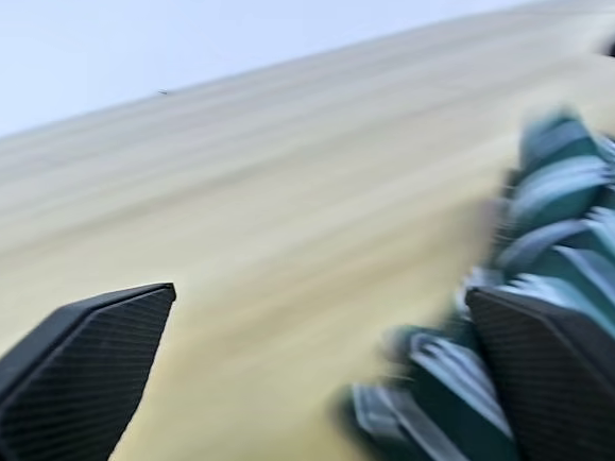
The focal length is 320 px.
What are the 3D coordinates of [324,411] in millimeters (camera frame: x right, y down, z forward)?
(7, 73, 124)

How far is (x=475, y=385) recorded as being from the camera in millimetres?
93

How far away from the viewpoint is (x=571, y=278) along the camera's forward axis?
4.52 inches

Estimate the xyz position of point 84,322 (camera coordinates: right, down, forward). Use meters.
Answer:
(-0.043, 0.018, 0.061)

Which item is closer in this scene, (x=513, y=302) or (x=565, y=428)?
(x=565, y=428)

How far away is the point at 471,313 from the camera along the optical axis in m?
0.088

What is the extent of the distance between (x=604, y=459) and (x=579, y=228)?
12.3 cm

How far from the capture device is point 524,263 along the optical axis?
5.20 inches

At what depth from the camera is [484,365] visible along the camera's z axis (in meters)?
0.085

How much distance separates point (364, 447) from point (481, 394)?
48 millimetres

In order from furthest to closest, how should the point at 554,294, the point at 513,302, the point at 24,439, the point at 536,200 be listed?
the point at 536,200 → the point at 554,294 → the point at 513,302 → the point at 24,439

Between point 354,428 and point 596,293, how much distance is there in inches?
3.87

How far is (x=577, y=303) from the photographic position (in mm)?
107

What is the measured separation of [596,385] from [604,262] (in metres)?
0.100

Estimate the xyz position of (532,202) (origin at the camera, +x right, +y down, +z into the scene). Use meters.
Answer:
(0.109, -0.013, 0.158)

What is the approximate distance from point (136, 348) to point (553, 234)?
0.166 metres

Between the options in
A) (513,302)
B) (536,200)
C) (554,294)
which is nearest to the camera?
(513,302)

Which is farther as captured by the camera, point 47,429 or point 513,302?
point 513,302

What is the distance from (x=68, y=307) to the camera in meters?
0.065

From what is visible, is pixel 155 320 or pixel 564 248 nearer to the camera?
pixel 155 320

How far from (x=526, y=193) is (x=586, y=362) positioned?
0.135 m

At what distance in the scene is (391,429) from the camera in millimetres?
109

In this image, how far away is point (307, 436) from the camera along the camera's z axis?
0.117m
